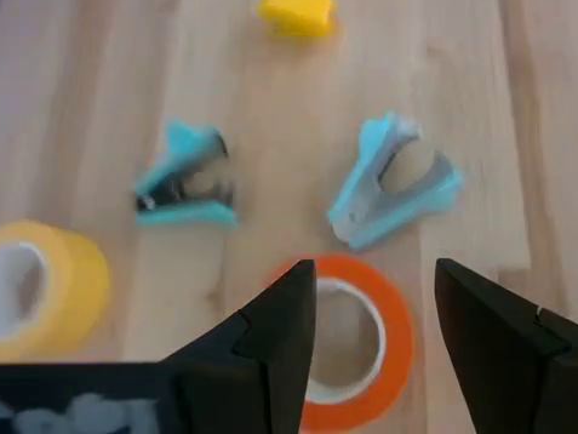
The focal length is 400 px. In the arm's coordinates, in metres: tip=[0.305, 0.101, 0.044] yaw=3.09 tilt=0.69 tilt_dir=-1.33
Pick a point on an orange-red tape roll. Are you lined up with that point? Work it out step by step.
Orange-red tape roll: pixel (388, 349)
Where the gripper would land if it went straight down: (400, 295)
Error right in the image: about -0.005 m
Error up in the image: about -0.020 m
Image right, in the arm's axes = (cos(yaw), sin(yaw)) = (cos(3.09), sin(3.09)) = (-0.999, 0.052)
Image up, in the arm's axes = (-sin(yaw), cos(yaw)) = (-0.052, -0.999)
Move = error right * image right + error up * image up = -0.005 * (-0.999, 0.052) + (-0.020) * (-0.052, -0.999) = (0.006, 0.020) m
Target = tip + move = (0.305, 0.101) + (0.006, 0.020) = (0.311, 0.121) m
Length of the move = sqrt(0.006^2 + 0.020^2) = 0.021 m
Lined up (within 0.02 m)? 0.021 >= 0.02, so no
